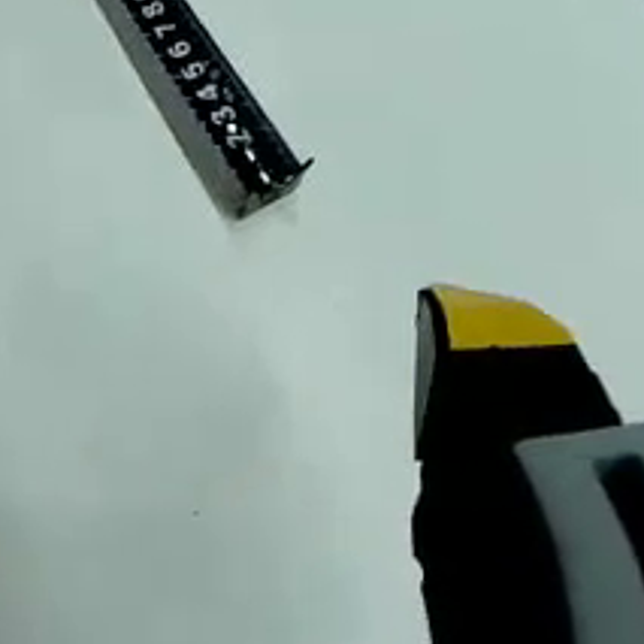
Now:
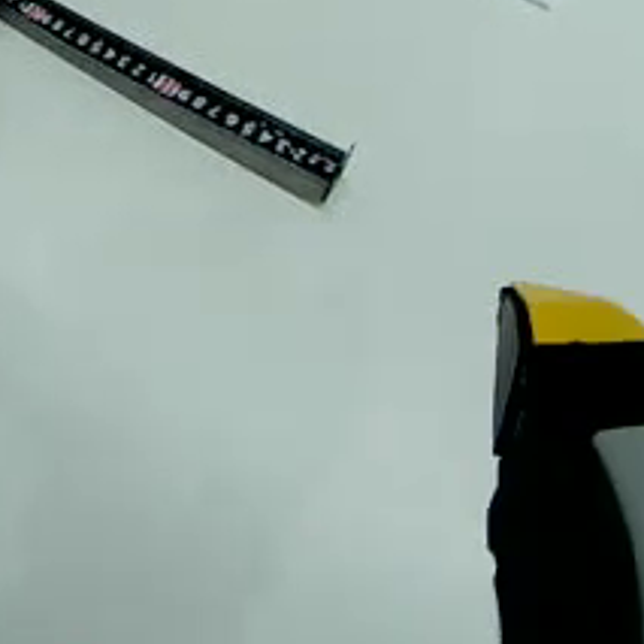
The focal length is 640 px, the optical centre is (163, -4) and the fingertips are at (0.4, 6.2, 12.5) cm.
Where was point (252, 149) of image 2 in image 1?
[182, 103]
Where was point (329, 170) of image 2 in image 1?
[267, 180]
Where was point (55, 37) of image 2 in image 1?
out of view
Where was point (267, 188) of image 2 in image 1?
[183, 166]
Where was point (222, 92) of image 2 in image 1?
[187, 8]
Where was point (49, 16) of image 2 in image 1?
out of view
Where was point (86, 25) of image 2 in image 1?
out of view
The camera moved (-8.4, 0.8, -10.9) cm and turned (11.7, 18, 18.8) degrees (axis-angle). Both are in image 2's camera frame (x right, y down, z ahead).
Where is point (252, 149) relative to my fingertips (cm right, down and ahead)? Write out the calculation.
Match in image 1: (182, 103)
Lens distortion: small
Without the rotation = (182, 103) rotated by (-11.7, -18, -18.8) degrees = (35, 270)
Disparity in x = 35 - 252 = -217 px
Pixels from centre = 35 - 163 = -128 px
Depth = (focal length * move right - pixels from centre * move ahead) / disparity = (640 * (-8.4) - (-128) * (-10.9)) / (-217) = (-5376 - 1395.2) / (-217) = -6771.2 / (-217) = 31.2 cm
Right of the camera: about 4.5 cm
Down from the camera: about 7.7 cm
From the fingertips = (right, down, depth) - fingertips = (4.5, 7.7, 31.2) - (0.4, 6.2, 12.5) = (4.1, 1.5, 18.7) cm
Would closing now pinch that exact spot? no
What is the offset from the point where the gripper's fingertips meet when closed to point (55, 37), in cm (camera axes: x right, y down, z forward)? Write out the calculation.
Match in image 1: out of view, so can't triangulate
Depth: about 36.5 cm
Right of the camera = (x - centre x) * depth / focal length = (55 - 163) * 36.5 / 640 = -6.2 cm
Down from the camera = (y - centre y) * depth / focal length = (37 - (-4)) * 36.5 / 640 = 2.3 cm
From the fingertips = (right, down, depth) - fingertips = (-6.2, 2.3, 36.5) - (0.4, 6.2, 12.5) = (-6.6, -3.9, 24.0) cm
Would closing now pinch that exact spot? no
